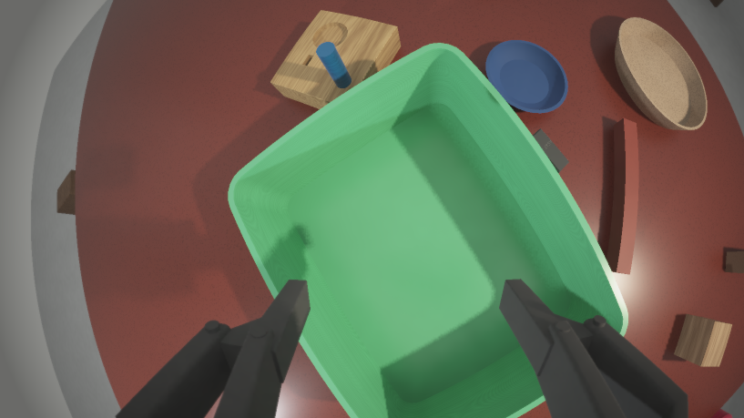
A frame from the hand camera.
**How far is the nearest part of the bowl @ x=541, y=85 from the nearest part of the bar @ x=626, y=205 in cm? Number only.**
6.0

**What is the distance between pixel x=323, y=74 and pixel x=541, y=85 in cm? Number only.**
19.3

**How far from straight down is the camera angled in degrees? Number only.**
13

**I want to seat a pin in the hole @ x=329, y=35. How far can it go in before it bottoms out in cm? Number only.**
0.6

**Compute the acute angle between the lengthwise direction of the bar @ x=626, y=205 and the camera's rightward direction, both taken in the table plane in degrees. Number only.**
78

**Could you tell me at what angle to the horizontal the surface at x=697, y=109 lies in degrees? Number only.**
71

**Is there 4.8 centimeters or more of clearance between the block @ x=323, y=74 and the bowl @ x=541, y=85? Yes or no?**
yes

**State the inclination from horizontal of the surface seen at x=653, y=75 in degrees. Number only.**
0

